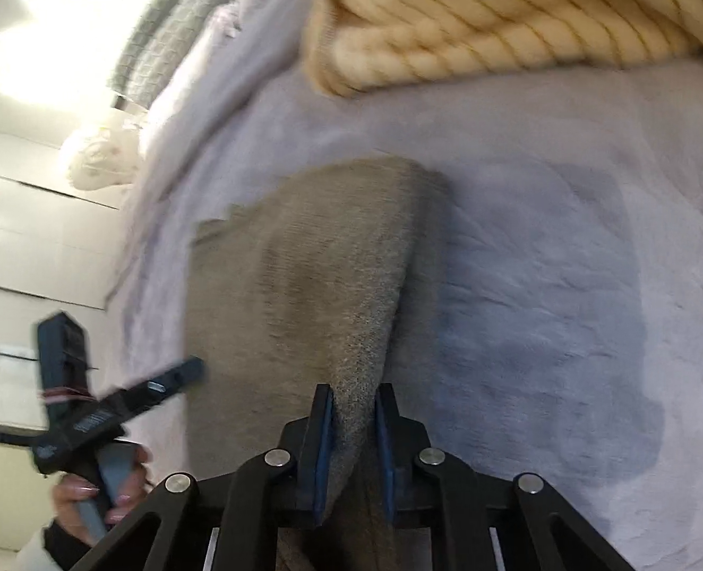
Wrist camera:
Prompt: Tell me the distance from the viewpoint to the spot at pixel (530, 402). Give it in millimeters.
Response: about 100 millimeters

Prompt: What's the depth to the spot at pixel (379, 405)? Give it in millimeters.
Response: about 99 millimeters

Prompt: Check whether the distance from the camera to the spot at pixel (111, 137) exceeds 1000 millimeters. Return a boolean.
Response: true

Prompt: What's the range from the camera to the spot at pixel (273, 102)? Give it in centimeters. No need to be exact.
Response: about 32 centimeters

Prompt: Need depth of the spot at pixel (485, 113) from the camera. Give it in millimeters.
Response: about 136 millimeters

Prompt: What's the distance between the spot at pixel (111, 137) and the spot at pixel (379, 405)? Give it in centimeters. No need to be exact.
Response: about 237 centimeters

